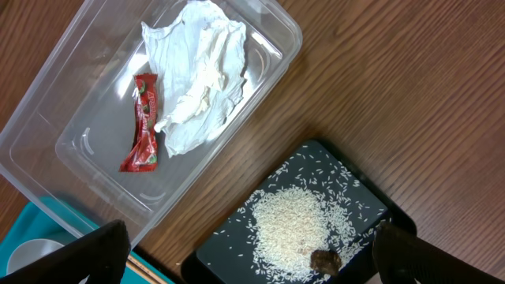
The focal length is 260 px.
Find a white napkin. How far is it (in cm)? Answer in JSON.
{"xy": [195, 47], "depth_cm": 32.4}
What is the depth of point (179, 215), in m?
0.38
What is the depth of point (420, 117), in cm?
32.6
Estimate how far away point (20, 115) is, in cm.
26.4
